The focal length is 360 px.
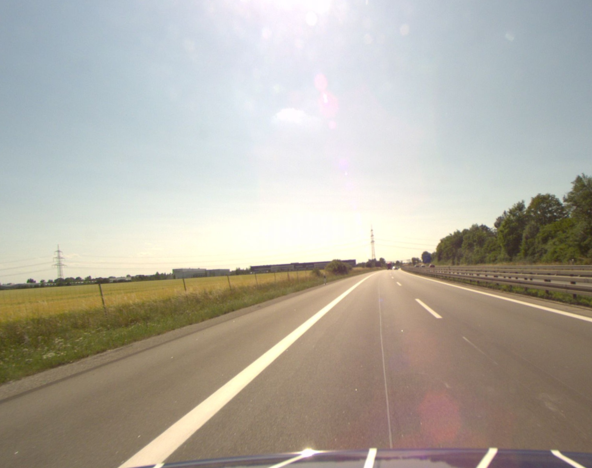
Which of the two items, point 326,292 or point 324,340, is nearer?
point 324,340

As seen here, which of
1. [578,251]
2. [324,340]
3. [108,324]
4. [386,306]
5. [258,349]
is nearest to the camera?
[258,349]

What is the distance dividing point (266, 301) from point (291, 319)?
7.88 m

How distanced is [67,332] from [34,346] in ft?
3.31

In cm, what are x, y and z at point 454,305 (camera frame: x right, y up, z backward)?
(625, -281, -1283)

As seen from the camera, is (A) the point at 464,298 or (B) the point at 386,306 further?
(A) the point at 464,298

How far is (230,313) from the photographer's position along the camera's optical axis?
1474cm

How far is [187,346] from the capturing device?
8.51 metres

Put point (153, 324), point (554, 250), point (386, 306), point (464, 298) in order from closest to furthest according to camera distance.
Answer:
point (153, 324) → point (386, 306) → point (464, 298) → point (554, 250)

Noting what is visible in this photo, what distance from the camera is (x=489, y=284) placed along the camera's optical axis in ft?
65.9

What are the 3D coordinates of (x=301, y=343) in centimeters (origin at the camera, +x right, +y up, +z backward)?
(18, -243, -781)

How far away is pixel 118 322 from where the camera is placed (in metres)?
12.8

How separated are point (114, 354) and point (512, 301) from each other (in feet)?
44.5

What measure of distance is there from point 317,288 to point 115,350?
2003 centimetres

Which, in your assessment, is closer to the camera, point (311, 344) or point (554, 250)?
point (311, 344)

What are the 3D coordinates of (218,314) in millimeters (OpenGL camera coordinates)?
(-2729, -3062, -14102)

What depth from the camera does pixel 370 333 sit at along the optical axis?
27.2ft

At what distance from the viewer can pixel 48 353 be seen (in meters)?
9.57

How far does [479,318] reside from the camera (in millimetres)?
9563

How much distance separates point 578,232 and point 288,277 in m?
35.9

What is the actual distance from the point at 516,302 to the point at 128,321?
46.6 ft

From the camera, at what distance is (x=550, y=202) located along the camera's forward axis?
5571 centimetres

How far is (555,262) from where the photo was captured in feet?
140
